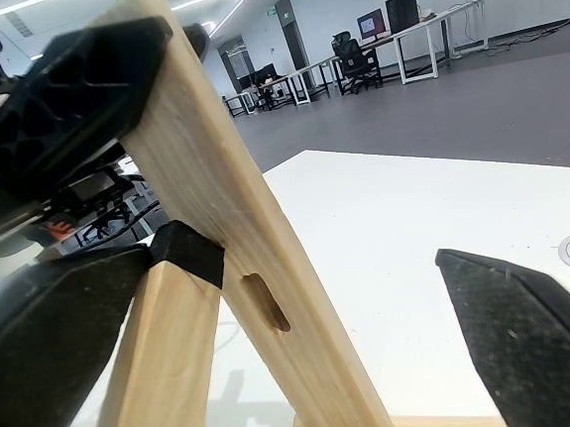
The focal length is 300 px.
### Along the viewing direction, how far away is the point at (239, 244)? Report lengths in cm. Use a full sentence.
From the viewpoint of this photo, the point at (239, 244) is 10.0 cm away.

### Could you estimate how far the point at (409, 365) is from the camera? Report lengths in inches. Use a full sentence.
The point at (409, 365) has a depth from the camera of 8.3 in.

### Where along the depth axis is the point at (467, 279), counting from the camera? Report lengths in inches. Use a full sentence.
In camera coordinates, the point at (467, 279) has a depth of 3.1 in.

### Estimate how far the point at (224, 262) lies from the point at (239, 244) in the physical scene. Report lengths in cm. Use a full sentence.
The point at (224, 262) lies at a distance from the point at (239, 244) of about 1.0 cm.

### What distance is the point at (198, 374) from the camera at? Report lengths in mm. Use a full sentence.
The range from the camera to the point at (198, 374) is 76 mm.

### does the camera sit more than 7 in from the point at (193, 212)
no

